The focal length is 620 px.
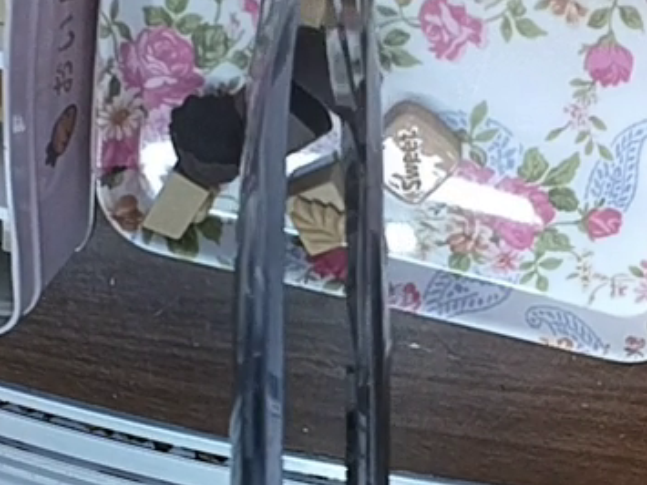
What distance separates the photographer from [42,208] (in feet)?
0.582

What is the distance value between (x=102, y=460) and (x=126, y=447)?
0.070 ft

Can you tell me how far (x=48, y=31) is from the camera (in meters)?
0.151

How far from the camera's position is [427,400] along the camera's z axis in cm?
24.7

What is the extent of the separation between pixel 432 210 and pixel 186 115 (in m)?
0.083

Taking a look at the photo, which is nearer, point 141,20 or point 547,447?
point 141,20

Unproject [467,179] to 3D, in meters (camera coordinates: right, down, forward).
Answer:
(0.046, -0.020, 0.193)

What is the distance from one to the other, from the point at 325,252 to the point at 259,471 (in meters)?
0.134

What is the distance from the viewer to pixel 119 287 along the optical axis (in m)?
0.236

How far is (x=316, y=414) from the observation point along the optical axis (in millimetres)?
258

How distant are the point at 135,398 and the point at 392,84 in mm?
179

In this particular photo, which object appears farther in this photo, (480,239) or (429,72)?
(480,239)

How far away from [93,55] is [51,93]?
2.7 cm

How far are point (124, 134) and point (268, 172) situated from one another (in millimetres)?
120

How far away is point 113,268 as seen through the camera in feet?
0.762

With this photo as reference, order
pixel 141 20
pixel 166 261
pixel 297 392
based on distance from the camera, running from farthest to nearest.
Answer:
pixel 297 392 > pixel 166 261 > pixel 141 20

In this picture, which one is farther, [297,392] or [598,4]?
[297,392]

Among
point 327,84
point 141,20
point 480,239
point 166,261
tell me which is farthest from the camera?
point 166,261

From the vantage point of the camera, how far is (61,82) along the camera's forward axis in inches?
6.65

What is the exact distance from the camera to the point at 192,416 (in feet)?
0.875

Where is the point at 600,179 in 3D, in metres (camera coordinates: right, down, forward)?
(0.090, -0.022, 0.187)

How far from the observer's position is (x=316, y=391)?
250 millimetres

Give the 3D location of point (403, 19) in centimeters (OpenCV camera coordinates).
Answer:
(2.3, -6.5, 17.1)
